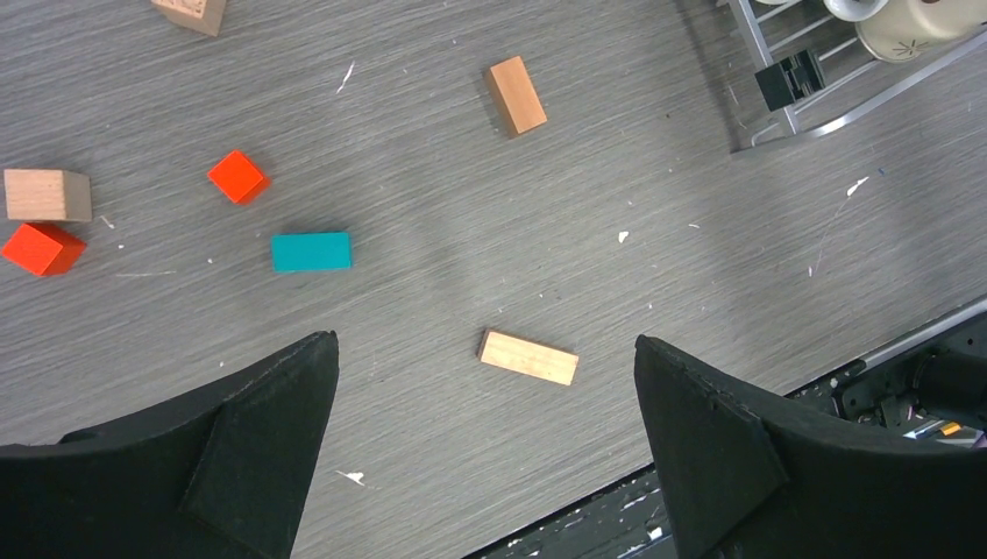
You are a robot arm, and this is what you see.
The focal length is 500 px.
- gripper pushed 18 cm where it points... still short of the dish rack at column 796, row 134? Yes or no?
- yes
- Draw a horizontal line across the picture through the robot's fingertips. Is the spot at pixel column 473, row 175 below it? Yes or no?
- No.
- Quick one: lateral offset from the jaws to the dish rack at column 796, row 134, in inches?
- Something like 8.5 in to the right.
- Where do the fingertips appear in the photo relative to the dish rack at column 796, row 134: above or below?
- The fingertips appear below the dish rack at column 796, row 134 in the photo.
